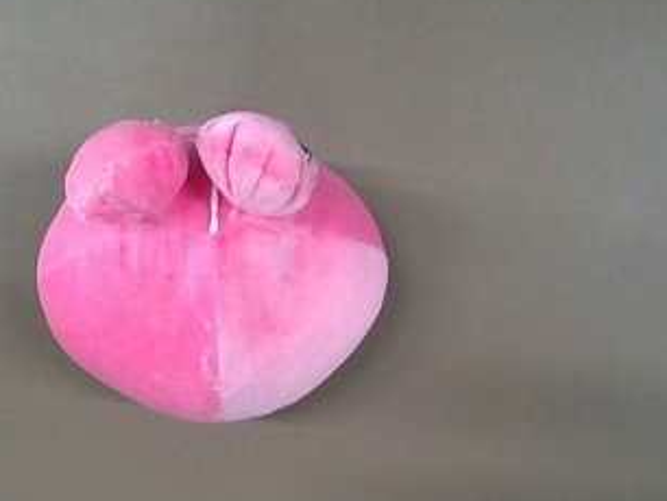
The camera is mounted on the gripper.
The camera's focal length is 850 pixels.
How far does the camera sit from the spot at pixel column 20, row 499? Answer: 53.8 centimeters
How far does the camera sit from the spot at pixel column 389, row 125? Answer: 52.7 centimeters
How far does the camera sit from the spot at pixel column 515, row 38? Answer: 52.6 centimeters
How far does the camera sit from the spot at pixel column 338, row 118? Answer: 52.5 centimeters
